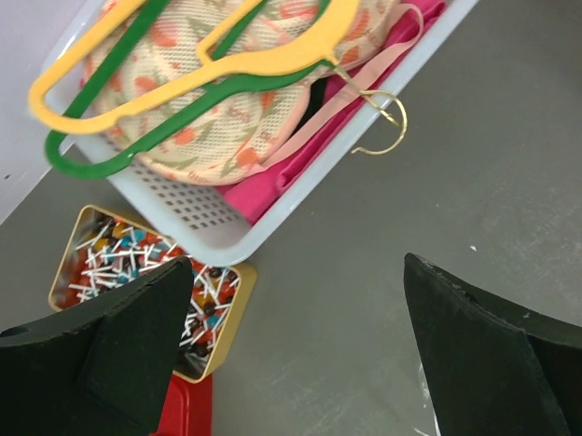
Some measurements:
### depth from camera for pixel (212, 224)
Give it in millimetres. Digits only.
325

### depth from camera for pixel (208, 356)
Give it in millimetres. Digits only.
383

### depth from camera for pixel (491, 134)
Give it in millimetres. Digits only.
345

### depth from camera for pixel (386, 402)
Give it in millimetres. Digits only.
350

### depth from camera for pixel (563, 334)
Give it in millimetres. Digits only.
68

